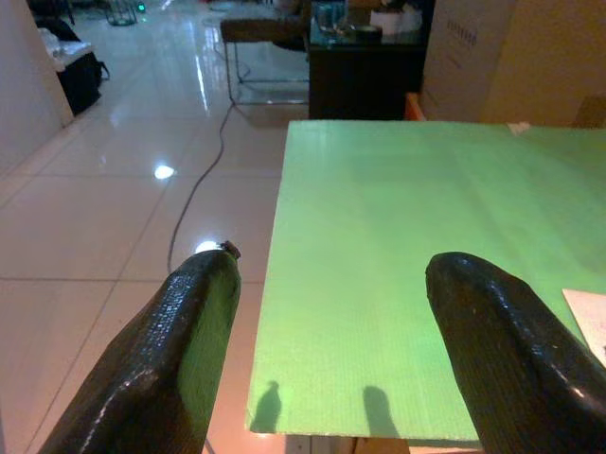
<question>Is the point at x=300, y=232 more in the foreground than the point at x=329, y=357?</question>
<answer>no</answer>
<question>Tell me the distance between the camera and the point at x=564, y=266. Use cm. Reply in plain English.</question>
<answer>Roughly 34.6 cm.</answer>
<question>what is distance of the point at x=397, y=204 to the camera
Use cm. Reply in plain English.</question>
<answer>Approximately 41.6 cm.</answer>
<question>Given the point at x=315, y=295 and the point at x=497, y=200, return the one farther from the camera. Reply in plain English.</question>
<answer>The point at x=497, y=200 is farther.</answer>
